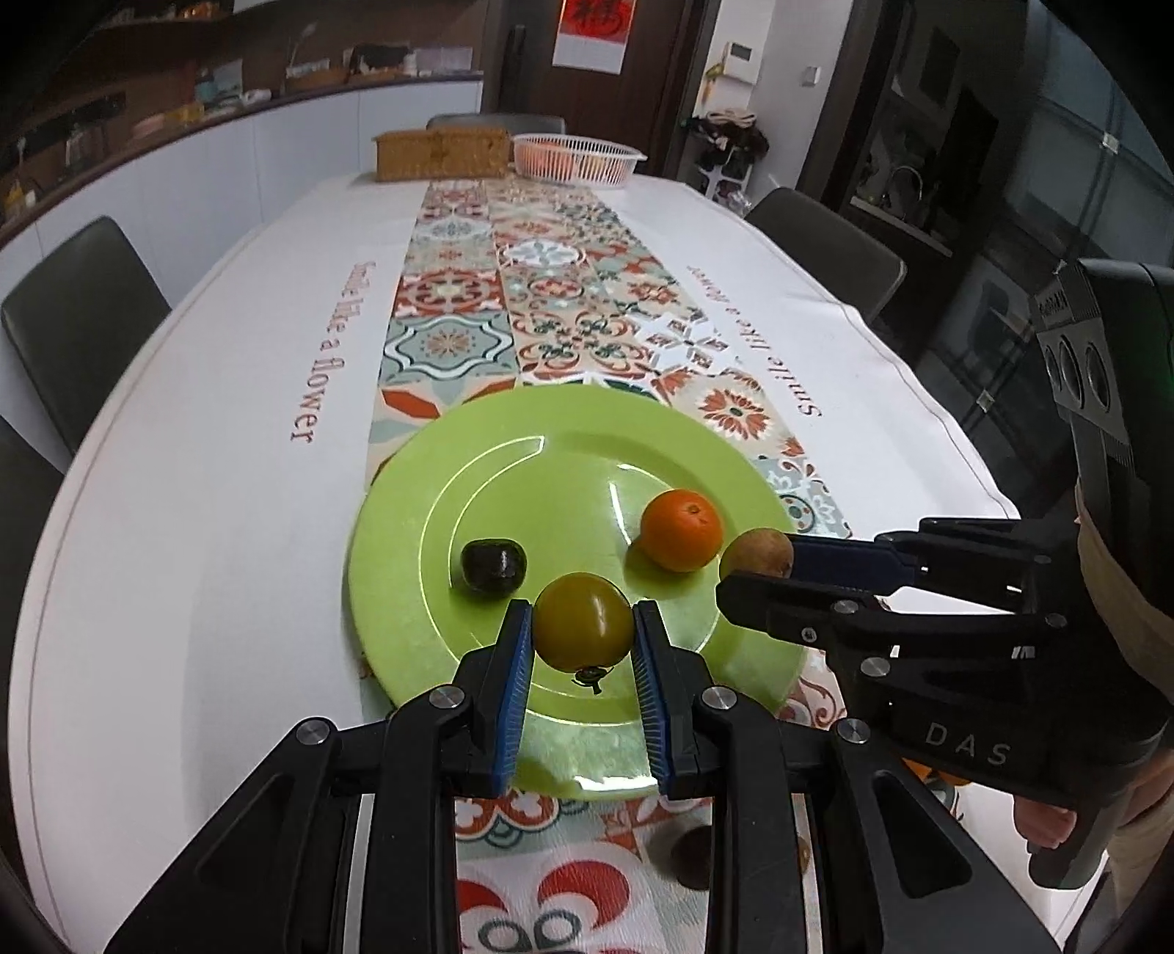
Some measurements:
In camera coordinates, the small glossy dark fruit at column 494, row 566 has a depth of 180mm.
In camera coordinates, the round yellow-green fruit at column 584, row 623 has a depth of 106mm.
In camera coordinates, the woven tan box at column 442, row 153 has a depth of 615mm.
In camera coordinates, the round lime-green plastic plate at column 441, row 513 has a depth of 208mm.
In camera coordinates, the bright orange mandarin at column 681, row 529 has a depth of 195mm.
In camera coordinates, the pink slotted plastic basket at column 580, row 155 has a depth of 652mm.
